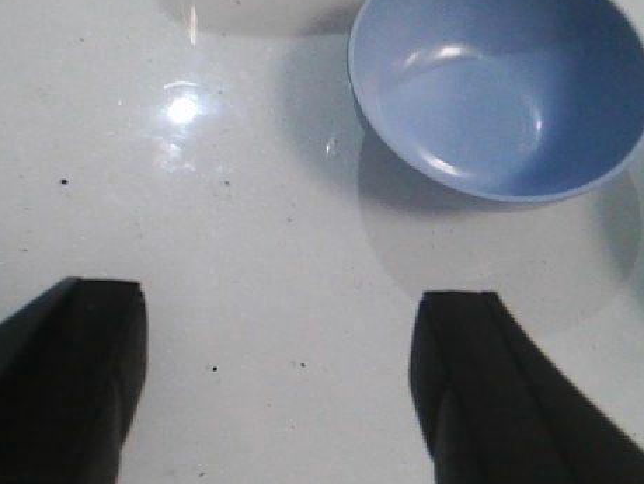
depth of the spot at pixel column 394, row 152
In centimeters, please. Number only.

29.5

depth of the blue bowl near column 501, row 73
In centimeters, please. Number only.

35.7

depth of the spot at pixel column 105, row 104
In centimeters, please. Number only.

34.2

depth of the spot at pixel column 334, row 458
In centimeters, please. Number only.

29.7

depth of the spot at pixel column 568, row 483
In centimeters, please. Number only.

7.7

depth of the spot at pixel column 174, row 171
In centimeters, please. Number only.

33.3

